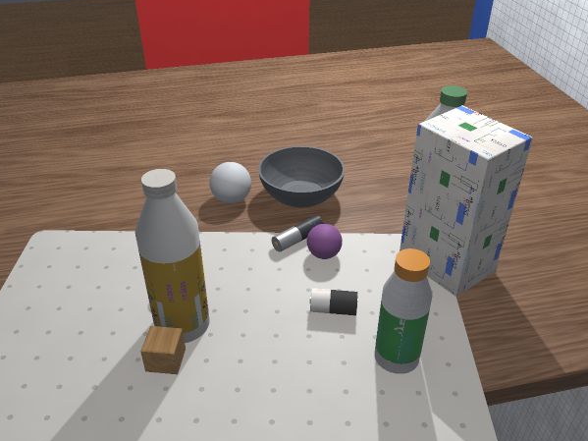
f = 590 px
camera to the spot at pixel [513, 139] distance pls 59.0 centimetres.
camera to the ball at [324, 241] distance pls 69.5 centimetres.
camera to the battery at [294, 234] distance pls 73.1 centimetres.
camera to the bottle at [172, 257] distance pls 54.5 centimetres.
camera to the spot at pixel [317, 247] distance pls 69.7 centimetres.
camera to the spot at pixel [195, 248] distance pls 56.1 centimetres.
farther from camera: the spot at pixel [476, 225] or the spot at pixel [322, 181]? The spot at pixel [322, 181].
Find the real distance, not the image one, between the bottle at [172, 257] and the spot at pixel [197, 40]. 167.7 centimetres.
